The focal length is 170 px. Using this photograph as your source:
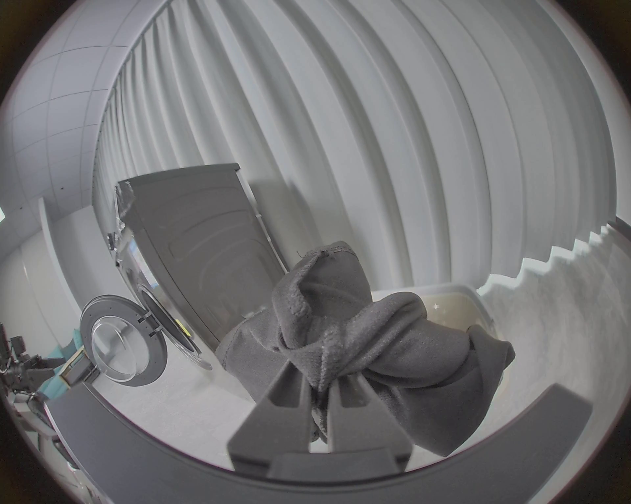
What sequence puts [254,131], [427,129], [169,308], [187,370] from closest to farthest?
[169,308], [427,129], [254,131], [187,370]

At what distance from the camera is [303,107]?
0.564m

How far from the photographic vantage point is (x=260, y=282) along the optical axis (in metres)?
0.538

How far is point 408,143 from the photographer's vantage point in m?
0.461

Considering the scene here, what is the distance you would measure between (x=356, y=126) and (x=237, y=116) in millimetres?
523

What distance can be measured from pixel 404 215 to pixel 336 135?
396mm

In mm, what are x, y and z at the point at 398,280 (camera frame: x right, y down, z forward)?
(356, 127, 693)

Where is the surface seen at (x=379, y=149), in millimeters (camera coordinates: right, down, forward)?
(231, -374, 542)

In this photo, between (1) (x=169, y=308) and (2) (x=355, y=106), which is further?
(2) (x=355, y=106)

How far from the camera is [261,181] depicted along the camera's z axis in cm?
68.5

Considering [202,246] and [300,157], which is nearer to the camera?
[202,246]

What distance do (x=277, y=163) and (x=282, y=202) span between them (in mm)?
172

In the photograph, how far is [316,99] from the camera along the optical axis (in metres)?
0.510

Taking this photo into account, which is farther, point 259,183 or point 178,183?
point 259,183

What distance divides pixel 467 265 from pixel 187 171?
3.456ft

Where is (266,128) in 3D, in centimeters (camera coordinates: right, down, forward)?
(-21.2, -52.0, 60.9)

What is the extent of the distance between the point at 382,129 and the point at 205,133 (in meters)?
0.815

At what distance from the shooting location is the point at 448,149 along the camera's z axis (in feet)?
1.461

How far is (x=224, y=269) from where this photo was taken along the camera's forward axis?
0.431 metres

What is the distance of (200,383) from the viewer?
70.5 centimetres

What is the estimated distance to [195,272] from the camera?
0.354 m

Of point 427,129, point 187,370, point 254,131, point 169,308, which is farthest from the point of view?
point 187,370

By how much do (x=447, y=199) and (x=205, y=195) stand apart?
815 millimetres
